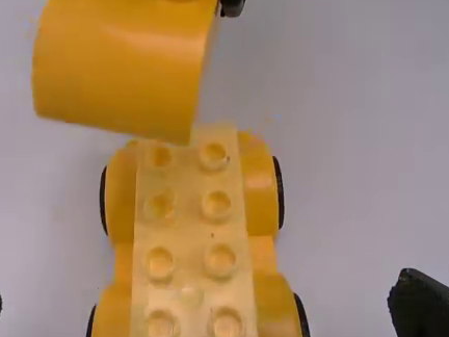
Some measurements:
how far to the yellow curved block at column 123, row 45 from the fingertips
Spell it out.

Six centimetres.

